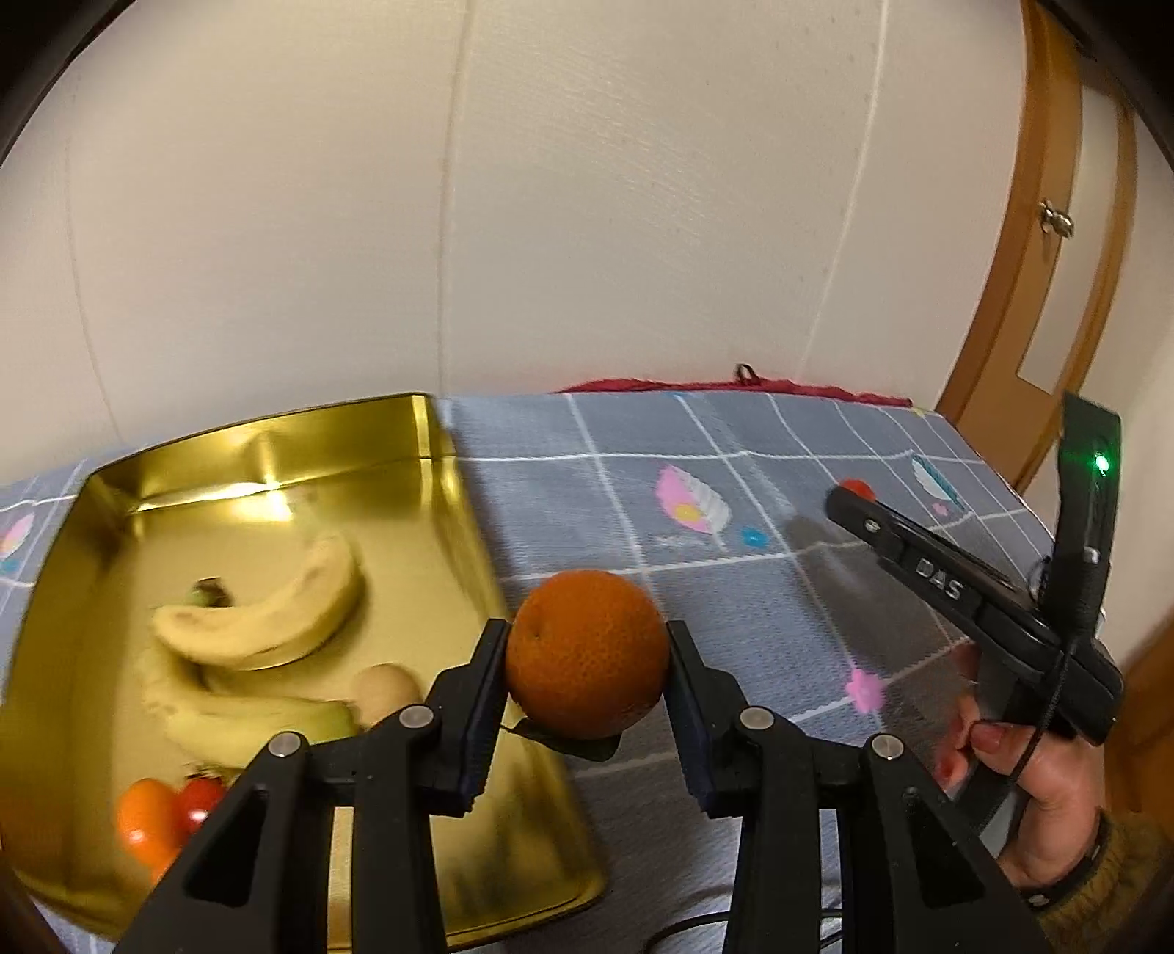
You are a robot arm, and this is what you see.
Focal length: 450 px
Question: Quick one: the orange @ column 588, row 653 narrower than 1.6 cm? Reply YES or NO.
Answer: NO

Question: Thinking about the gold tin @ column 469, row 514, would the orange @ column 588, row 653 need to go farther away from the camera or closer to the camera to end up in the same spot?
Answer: farther

